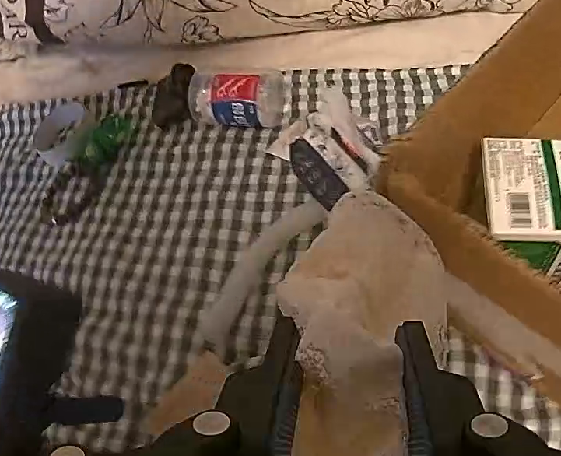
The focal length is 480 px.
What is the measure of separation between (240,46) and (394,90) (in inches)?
8.51

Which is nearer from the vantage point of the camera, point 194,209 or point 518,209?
point 518,209

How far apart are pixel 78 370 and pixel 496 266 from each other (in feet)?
1.156

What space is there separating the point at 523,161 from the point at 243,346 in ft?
0.803

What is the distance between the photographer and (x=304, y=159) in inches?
15.93

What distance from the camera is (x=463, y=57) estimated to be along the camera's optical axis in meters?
0.483

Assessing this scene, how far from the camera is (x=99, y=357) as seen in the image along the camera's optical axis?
1.278ft

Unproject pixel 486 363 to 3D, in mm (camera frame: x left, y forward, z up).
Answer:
(-141, 303, -96)

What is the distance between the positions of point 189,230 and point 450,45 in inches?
13.78

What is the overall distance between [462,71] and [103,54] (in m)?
0.455

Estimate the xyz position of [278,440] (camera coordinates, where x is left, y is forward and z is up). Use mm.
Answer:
(1, 83, -39)

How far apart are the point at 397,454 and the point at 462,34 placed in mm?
507

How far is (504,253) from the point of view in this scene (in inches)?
7.99

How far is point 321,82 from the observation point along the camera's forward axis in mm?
499

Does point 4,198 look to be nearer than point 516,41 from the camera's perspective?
No

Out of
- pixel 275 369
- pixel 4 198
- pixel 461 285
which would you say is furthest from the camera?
pixel 4 198

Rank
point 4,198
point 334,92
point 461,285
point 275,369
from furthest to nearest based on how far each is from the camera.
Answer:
point 4,198 > point 334,92 > point 461,285 > point 275,369

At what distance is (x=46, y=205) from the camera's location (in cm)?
49.8

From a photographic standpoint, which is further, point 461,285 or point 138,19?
point 138,19

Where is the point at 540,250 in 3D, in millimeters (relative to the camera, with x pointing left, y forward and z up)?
(-161, 268, -16)

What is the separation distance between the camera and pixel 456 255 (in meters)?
0.236

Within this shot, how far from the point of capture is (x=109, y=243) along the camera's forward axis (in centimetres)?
45.6

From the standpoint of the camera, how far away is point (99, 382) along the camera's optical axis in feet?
1.241
